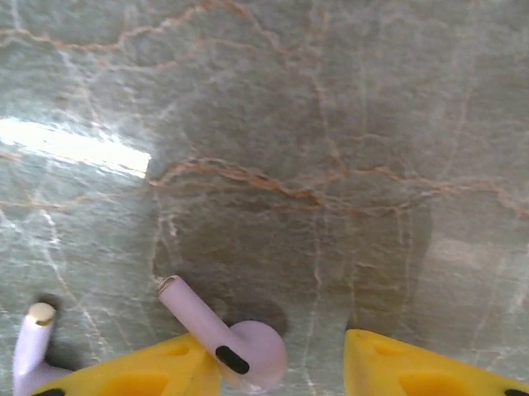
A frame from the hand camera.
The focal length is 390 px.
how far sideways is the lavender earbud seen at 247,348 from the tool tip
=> left: 8 millimetres
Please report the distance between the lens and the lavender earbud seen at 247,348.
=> 84 millimetres
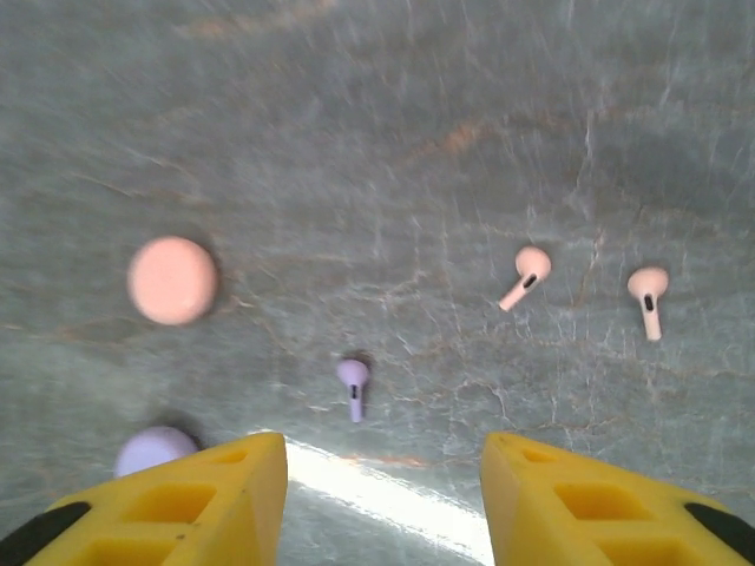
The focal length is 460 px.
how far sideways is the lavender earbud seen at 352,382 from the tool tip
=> left: 16 millimetres
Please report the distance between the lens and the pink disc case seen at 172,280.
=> 250 millimetres
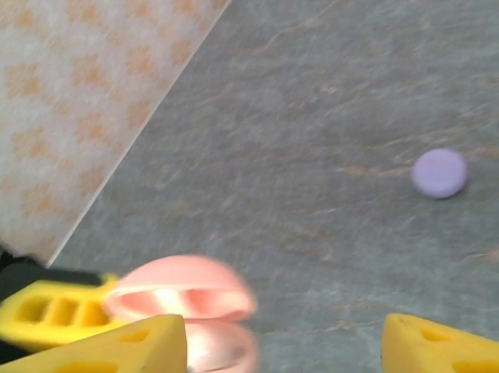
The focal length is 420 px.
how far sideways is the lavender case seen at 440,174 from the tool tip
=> right: 147 millimetres
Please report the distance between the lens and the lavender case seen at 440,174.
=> 397 millimetres
